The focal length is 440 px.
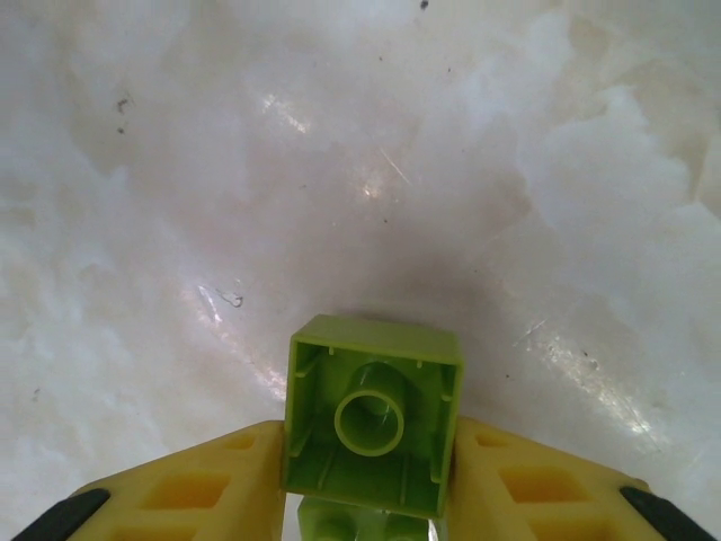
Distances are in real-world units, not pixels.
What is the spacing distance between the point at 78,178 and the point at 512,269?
0.379 ft

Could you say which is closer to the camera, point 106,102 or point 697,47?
point 697,47

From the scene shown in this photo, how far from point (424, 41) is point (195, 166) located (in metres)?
0.063

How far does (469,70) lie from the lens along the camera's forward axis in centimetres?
9.9

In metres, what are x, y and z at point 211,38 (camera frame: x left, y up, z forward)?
(0.037, 0.058, 0.108)

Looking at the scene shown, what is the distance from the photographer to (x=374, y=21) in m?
0.102

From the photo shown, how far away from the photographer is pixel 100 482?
66mm

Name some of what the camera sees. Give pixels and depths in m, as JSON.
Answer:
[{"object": "held brick", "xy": [373, 417], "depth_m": 0.092}]

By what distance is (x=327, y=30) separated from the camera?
10.4 centimetres

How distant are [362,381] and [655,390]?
0.069 m

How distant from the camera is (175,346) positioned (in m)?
0.120

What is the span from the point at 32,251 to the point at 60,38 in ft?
0.190

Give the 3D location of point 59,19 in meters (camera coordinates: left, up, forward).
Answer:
(0.079, 0.067, 0.115)

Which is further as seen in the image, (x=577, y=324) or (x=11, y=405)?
(x=11, y=405)

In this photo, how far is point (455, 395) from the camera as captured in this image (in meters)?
0.080

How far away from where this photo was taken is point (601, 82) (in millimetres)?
95

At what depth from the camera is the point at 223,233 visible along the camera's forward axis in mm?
114
